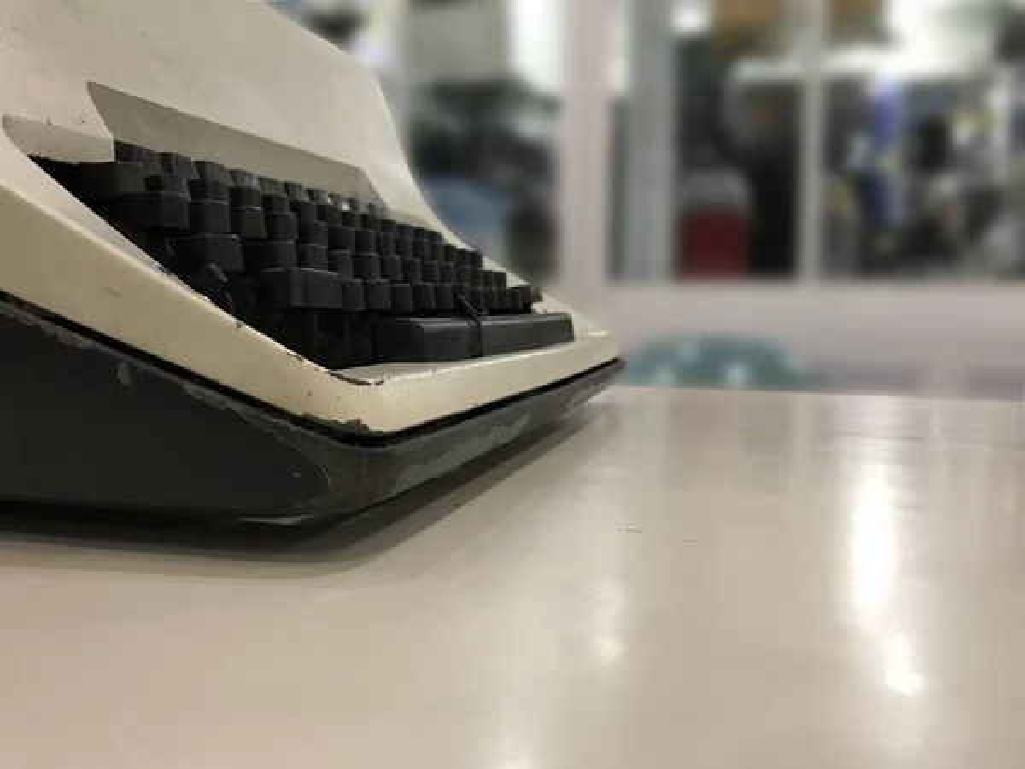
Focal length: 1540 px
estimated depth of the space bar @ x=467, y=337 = 20.2 in.
